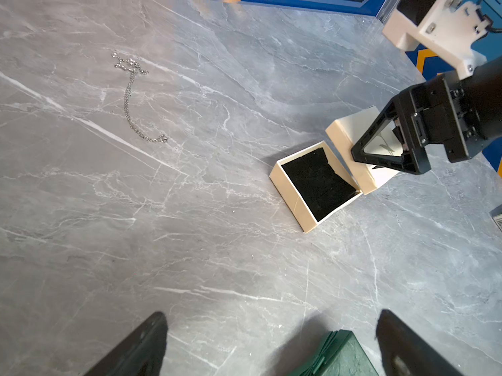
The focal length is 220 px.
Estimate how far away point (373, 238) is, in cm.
30.8
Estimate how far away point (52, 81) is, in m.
0.25
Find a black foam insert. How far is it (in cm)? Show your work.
Location: (325, 192)
Edge pixels: (304, 155), (337, 207)
Apparent size = sqrt((337 - 304)^2 + (207 - 155)^2) = 62 px
Real size ≈ 7.5 cm
Distance = focal length * real size / apparent size = 220 * 7.5 / 62 = 26.6 cm
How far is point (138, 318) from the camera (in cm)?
19.3
